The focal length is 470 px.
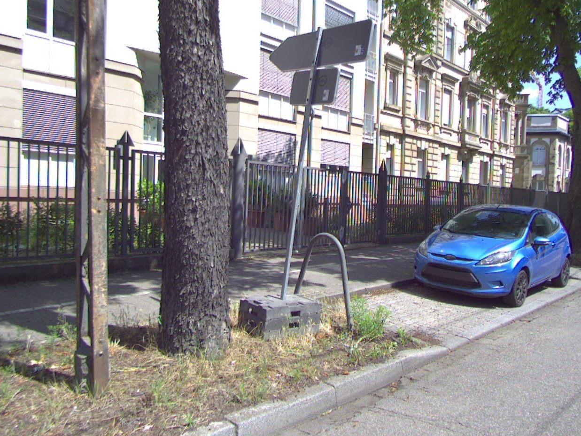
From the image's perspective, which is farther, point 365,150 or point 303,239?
point 365,150

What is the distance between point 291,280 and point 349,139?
597 inches

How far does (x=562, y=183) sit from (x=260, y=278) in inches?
1927

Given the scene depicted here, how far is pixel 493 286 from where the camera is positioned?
7003 millimetres

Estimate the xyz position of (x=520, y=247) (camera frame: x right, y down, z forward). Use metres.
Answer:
(3.53, 0.44, 7.37)

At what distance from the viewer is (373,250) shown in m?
11.7

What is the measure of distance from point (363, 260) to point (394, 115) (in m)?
16.2

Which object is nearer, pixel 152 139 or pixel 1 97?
pixel 1 97

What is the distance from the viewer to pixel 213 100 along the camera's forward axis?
3697 millimetres

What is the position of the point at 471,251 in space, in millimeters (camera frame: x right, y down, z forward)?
(2725, 486, 7187)

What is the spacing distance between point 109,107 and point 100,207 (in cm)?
63

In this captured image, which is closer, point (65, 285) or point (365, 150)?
point (65, 285)

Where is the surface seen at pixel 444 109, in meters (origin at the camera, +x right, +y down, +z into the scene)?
(9.27, -6.31, 28.53)

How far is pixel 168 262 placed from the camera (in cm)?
375

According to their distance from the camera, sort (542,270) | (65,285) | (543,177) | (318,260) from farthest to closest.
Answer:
(543,177) → (318,260) → (542,270) → (65,285)

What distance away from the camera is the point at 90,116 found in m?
2.93

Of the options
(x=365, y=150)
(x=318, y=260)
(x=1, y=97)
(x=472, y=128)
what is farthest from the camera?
(x=472, y=128)

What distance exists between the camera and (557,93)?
12.2 m

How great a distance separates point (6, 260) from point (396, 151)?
20.3 meters

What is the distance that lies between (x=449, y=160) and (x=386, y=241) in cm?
1818

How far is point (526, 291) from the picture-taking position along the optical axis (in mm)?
7396

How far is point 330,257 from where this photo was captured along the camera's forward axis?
33.2ft

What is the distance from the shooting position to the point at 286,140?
18788 mm
